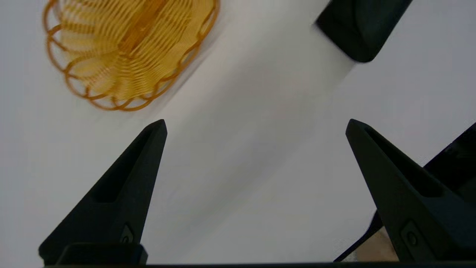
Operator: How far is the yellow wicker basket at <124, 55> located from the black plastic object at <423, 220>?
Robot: 27.2 centimetres
